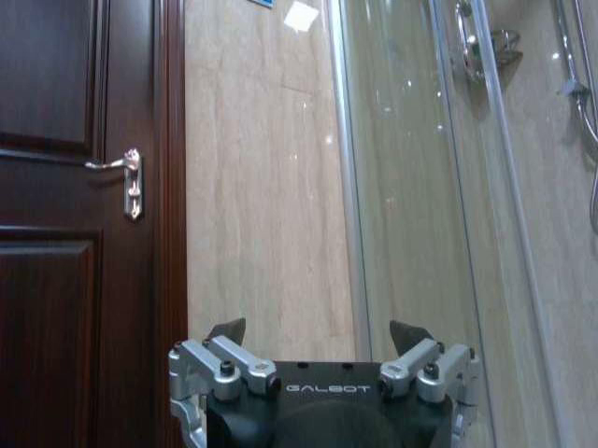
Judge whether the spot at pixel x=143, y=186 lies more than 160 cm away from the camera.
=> Nope.
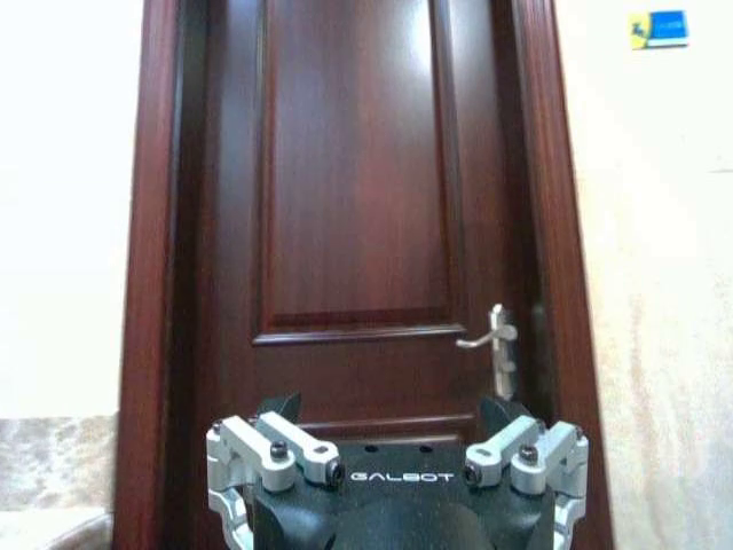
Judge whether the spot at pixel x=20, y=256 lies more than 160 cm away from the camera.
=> Nope.
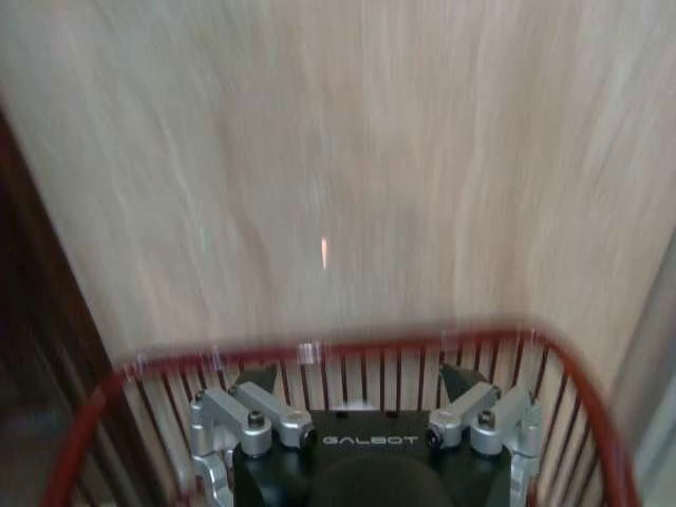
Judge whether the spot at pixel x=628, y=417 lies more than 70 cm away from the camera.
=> Nope.
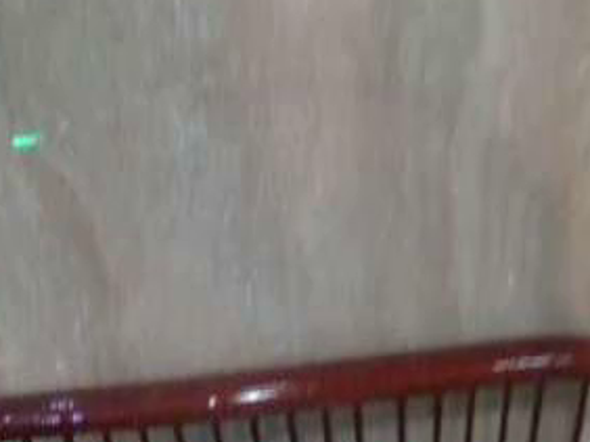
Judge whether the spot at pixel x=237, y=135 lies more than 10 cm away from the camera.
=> Yep.
